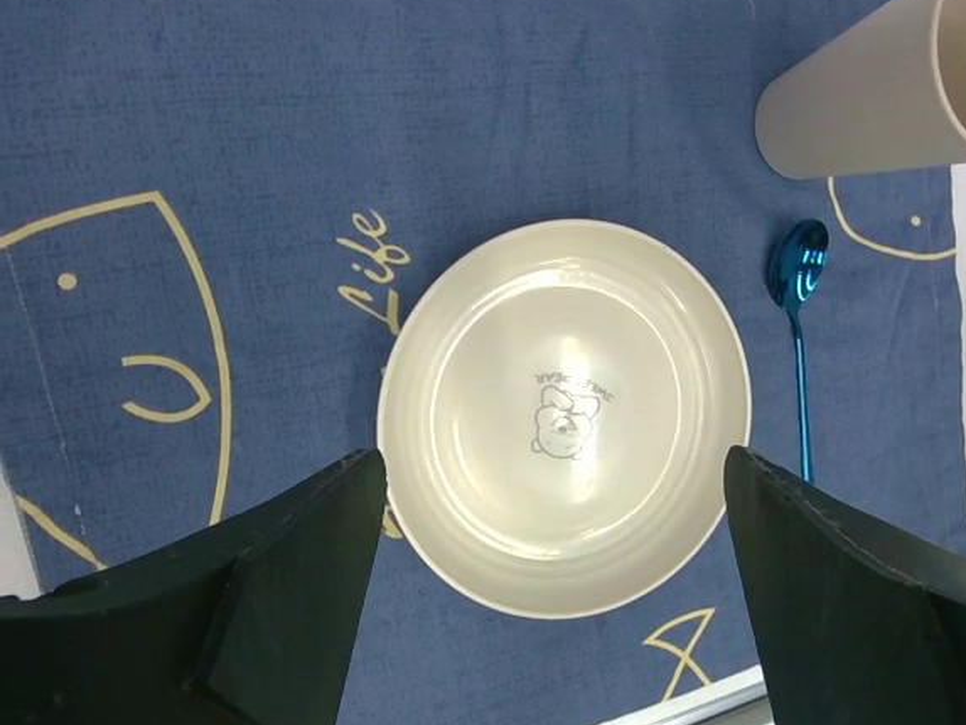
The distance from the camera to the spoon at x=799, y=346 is 0.397m.
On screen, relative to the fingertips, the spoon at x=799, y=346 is higher.
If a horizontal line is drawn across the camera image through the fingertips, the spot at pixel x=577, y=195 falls above it.
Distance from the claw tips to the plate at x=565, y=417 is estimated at 0.198m.
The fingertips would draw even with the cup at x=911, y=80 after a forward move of 0.186m.
